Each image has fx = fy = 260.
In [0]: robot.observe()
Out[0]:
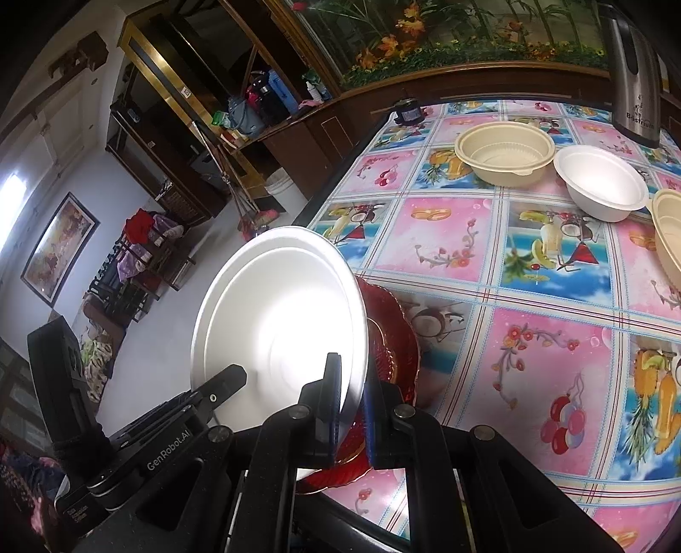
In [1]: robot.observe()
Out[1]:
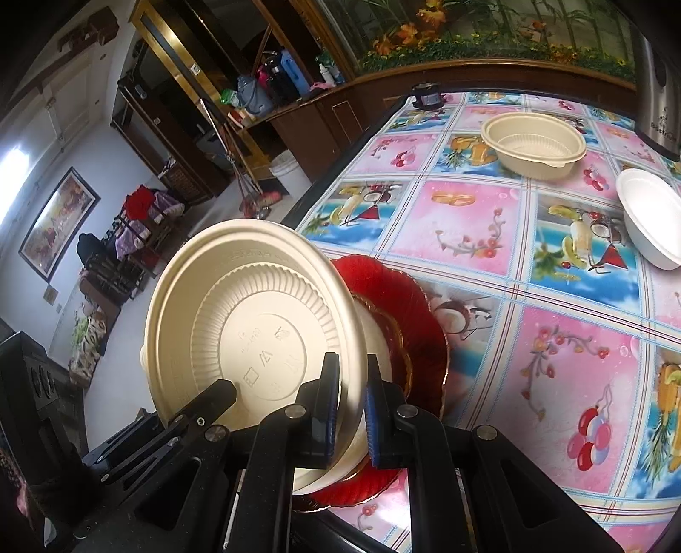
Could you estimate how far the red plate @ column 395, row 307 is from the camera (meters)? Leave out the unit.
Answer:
0.192
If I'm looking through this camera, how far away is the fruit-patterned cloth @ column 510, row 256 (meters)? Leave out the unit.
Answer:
0.209
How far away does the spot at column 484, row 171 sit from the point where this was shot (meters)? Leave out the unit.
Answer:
0.281
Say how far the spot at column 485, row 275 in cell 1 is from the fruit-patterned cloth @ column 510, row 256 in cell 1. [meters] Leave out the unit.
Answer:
0.034
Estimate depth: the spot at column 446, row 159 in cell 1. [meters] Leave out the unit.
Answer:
0.326
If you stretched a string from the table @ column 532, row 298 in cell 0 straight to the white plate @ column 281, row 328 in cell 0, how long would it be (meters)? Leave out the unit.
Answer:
0.219
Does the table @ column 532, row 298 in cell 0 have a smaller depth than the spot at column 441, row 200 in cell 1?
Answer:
Yes.
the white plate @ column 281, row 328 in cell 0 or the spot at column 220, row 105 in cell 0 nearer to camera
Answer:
white plate @ column 281, row 328 in cell 0
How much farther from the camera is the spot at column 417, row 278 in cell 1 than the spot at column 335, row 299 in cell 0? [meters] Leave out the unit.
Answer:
0.085
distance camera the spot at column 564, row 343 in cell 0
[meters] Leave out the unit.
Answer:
0.161
